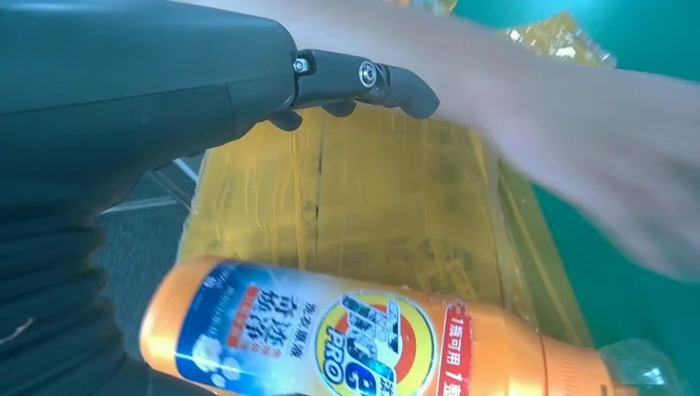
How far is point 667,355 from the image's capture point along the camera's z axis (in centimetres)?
21.3
